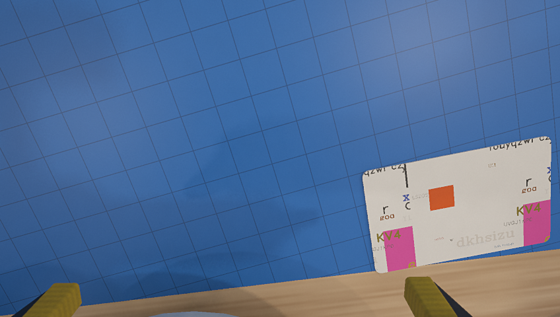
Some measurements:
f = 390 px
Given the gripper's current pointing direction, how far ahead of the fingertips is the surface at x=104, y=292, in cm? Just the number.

6.2

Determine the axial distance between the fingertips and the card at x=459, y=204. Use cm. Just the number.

6.3

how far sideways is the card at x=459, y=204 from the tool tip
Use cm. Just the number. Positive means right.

+9.7

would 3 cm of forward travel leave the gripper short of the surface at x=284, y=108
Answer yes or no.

Yes.

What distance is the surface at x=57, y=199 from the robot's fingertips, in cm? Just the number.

10.7

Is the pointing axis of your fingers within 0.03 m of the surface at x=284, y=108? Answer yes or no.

No.

